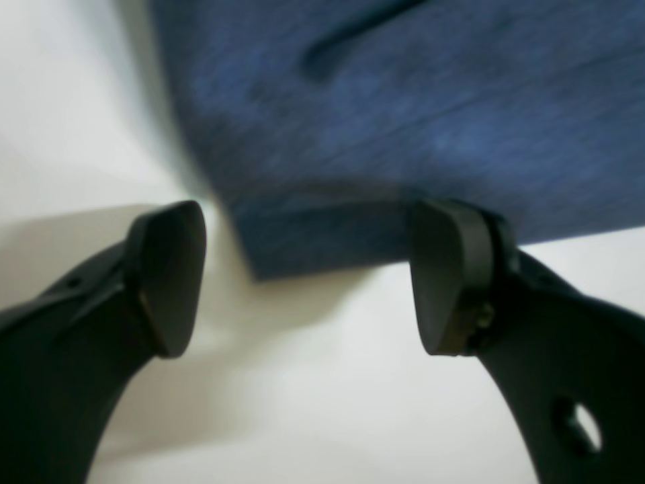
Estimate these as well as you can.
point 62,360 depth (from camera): 0.064 meters.
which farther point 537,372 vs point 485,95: Point 485,95.
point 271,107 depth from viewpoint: 0.117 meters.
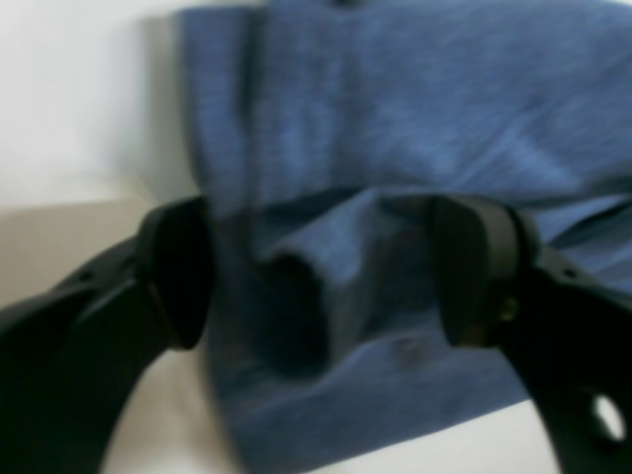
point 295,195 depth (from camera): 0.104 meters.
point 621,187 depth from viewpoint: 0.120 meters.
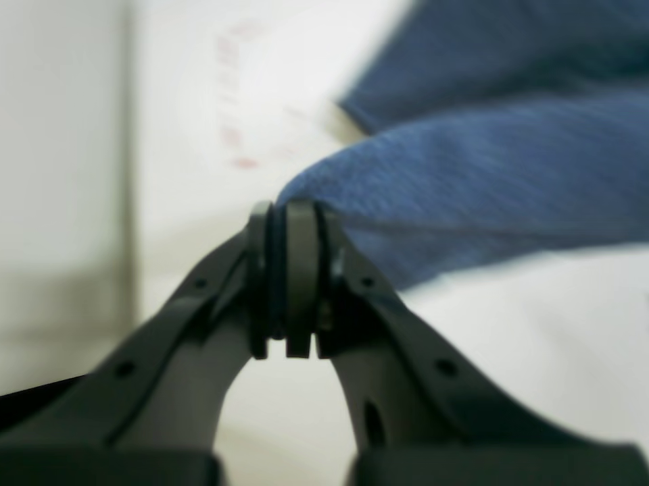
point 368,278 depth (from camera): 0.088 meters.
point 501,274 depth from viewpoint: 0.260 meters.
